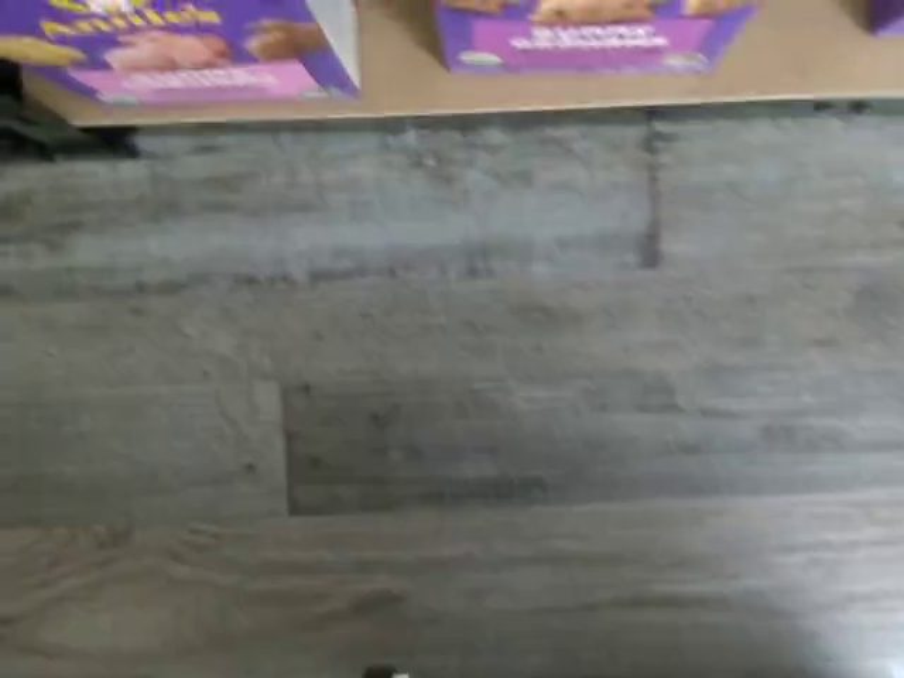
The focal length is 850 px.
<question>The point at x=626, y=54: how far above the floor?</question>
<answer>10.2 centimeters</answer>
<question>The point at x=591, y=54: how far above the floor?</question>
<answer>10.3 centimeters</answer>
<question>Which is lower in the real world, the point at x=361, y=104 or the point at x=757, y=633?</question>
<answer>the point at x=757, y=633</answer>
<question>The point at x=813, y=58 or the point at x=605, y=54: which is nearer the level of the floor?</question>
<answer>the point at x=813, y=58</answer>
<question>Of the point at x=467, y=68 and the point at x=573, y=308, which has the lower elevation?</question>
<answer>the point at x=573, y=308</answer>
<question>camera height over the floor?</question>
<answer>53.3 centimeters</answer>
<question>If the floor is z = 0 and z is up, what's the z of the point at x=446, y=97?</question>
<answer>7.0 centimeters</answer>
